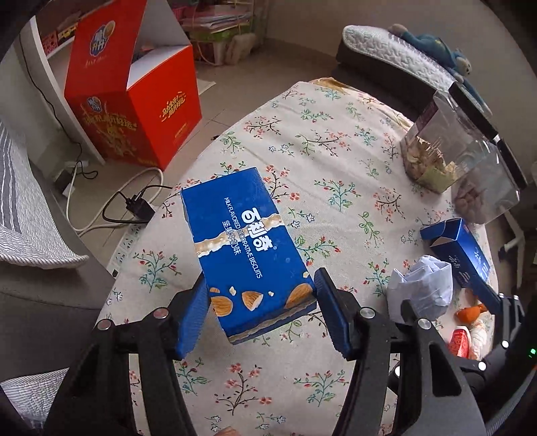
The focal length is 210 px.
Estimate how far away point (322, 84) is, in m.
0.330
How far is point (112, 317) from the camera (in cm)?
15.4
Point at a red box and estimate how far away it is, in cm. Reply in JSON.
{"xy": [138, 111], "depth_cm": 33.9}
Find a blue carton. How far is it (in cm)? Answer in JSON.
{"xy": [260, 283], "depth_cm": 10.6}
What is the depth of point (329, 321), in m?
0.088
